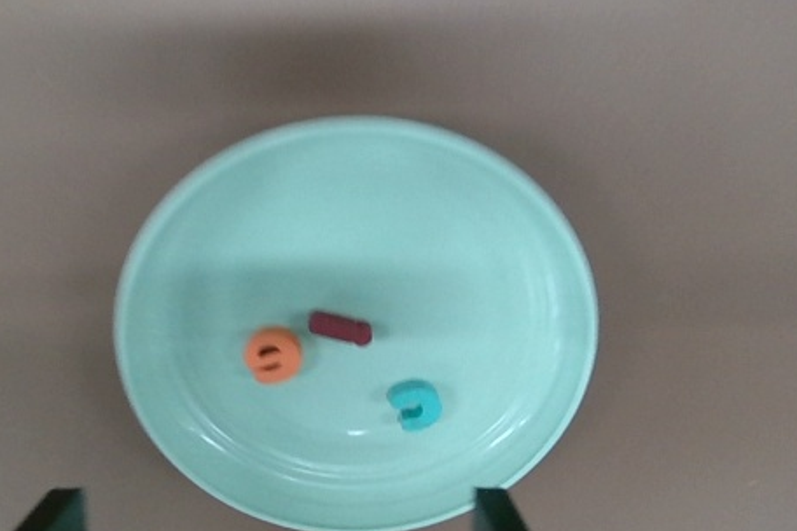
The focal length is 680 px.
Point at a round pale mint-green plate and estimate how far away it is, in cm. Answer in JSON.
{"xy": [394, 224], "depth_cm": 28.1}
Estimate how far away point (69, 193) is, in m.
0.283
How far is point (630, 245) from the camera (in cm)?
29.1
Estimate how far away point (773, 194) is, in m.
0.282
